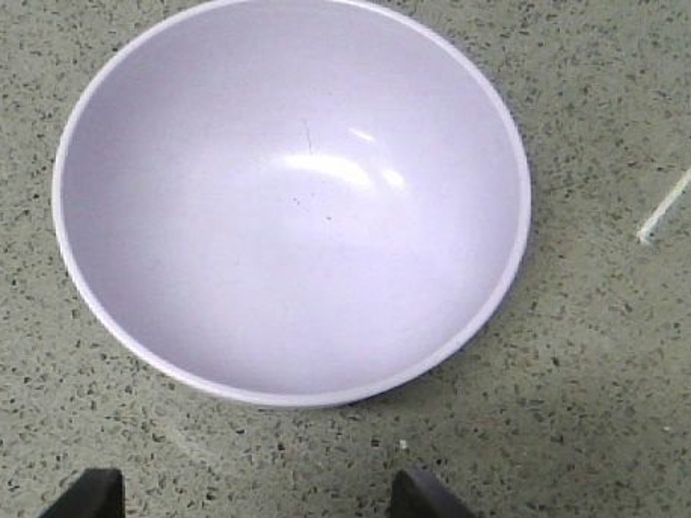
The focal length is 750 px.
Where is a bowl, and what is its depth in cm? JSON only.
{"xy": [291, 198], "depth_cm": 26.4}
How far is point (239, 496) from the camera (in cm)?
23.7
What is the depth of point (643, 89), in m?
0.293
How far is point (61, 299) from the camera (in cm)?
26.2
